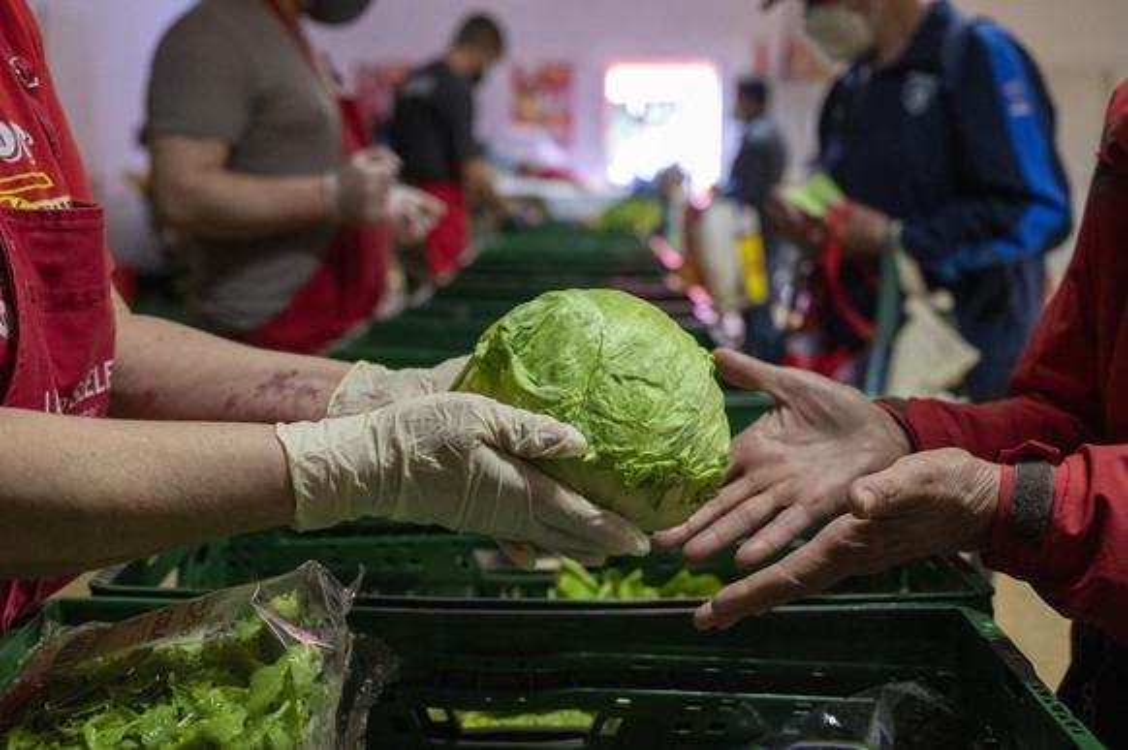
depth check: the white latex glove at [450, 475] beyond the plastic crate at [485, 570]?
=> No
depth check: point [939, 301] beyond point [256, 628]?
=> Yes
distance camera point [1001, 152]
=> The distance between the lens and point [1001, 152] is 1.55 metres.
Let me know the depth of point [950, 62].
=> The range from the camera to point [950, 62] is 1.56 metres.
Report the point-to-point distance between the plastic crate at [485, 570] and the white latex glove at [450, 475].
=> Between the plastic crate at [485, 570] and the white latex glove at [450, 475], the distance is 0.30 metres.
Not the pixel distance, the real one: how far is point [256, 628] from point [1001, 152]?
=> Measured in 3D, the distance from point [256, 628] to point [1001, 152] is 0.97 metres.
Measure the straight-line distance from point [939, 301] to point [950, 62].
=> Between point [939, 301] and point [950, 62], the distance is 0.23 metres.
